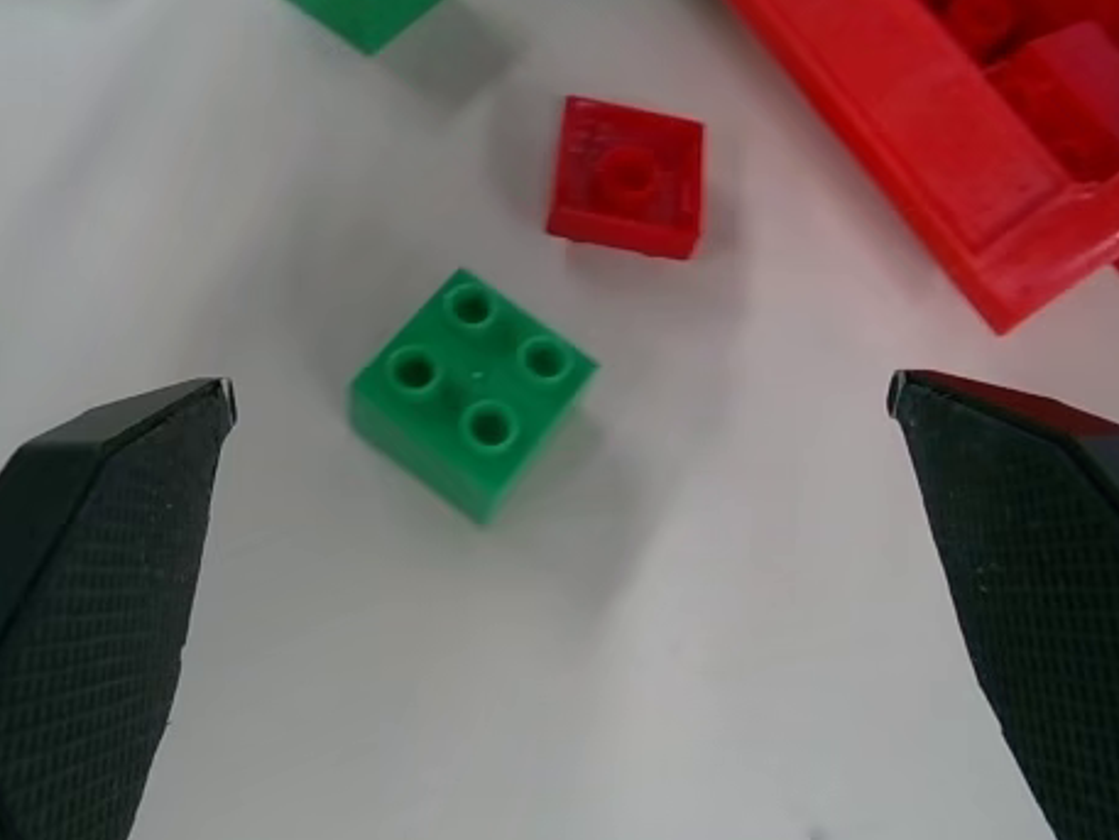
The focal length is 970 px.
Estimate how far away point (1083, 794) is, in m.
0.071
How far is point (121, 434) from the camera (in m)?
0.079
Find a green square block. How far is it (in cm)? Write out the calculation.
Location: (464, 400)
Edge pixels: (407, 469), (526, 311)
Apparent size = √((526 − 407)² + (469 − 311)²) = 198 px
Actual size ≈ 3.7 cm
Depth = focal length × actual size / apparent size = 970 × 3.7 / 198 = 18.1 cm
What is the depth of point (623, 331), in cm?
20.2
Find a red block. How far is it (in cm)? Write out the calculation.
Location: (630, 162)
Edge pixels: (557, 166), (702, 190)
Apparent size = √((702 − 557)² + (190 − 166)²) = 147 px
Actual size ≈ 3.2 cm
Depth = focal length × actual size / apparent size = 970 × 3.2 / 147 = 21.1 cm
